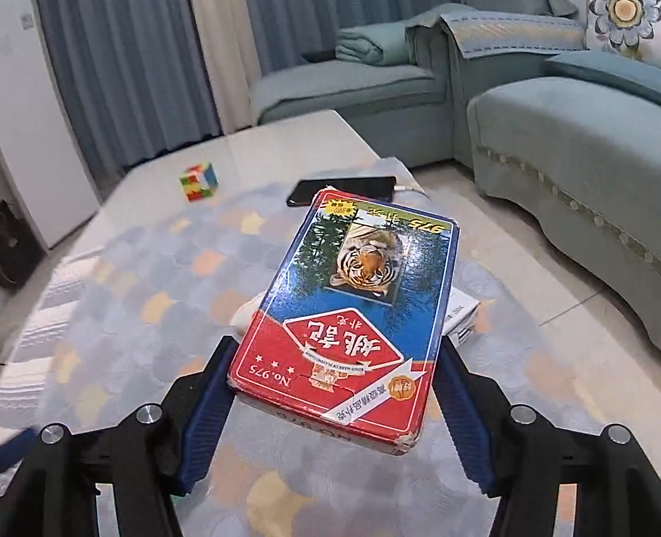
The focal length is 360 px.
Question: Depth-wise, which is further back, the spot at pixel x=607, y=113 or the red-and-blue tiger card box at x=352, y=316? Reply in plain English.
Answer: That's the spot at pixel x=607, y=113.

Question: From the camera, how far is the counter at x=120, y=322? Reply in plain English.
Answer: 40.2 centimetres, roughly.

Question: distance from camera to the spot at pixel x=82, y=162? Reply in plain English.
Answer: Looks like 163.2 centimetres.

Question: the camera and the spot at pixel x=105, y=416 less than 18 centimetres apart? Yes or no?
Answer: No.

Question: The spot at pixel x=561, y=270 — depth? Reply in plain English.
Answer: It's about 85.0 centimetres away.

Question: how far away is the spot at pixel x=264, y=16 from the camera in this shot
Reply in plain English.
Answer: I'd say 173.6 centimetres.

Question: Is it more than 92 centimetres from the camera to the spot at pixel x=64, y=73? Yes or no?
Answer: Yes.

